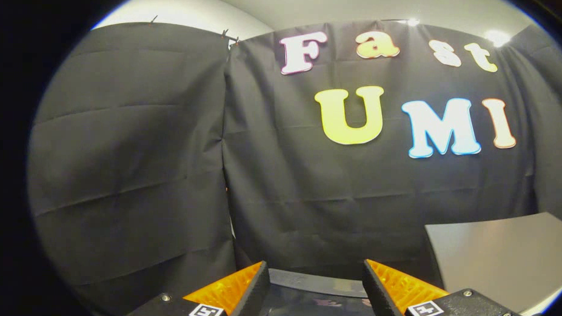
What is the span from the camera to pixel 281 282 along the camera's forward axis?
0.40 metres

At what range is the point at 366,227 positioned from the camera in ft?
2.61

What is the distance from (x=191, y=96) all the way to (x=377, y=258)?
128.3 cm

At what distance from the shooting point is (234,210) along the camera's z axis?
899 mm

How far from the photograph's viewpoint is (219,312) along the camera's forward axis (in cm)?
6.2

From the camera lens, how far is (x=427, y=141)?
2.322ft

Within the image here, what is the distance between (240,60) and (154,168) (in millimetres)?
813

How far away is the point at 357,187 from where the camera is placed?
837mm

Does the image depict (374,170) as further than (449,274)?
Yes

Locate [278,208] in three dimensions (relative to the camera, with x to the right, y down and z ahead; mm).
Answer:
(-16, 266, 899)

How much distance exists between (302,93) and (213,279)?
1108 millimetres

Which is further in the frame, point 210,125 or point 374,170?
point 210,125

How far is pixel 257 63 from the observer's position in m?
1.00

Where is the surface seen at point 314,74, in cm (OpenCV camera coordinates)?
(15.0, -50.4, 94.1)

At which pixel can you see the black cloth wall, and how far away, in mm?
(168, 168), 740 mm

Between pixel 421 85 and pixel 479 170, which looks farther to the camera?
pixel 421 85

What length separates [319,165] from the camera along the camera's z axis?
89.9 cm

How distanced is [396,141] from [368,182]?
25.4cm

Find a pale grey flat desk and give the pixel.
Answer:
[501, 253]
